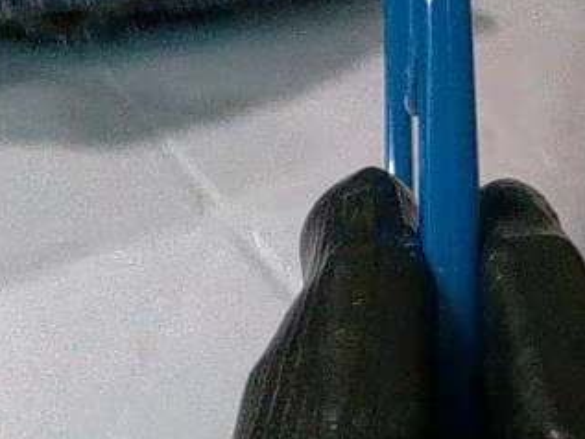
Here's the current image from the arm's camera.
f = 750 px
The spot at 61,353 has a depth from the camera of 161 millimeters.
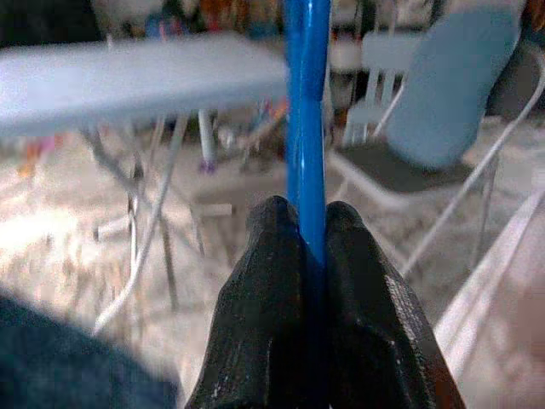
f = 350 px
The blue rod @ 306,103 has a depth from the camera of 97 millimeters.
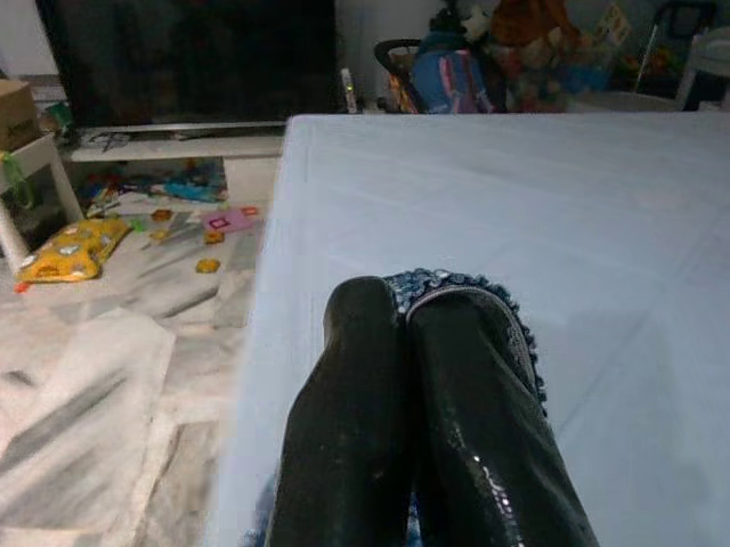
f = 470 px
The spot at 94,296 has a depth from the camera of 1360 millimeters.
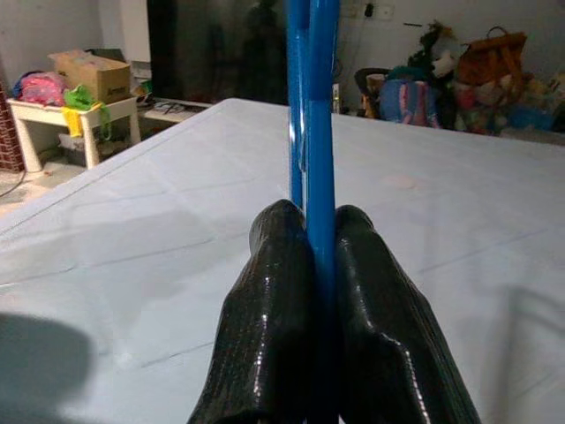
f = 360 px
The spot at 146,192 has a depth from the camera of 349 millimeters.
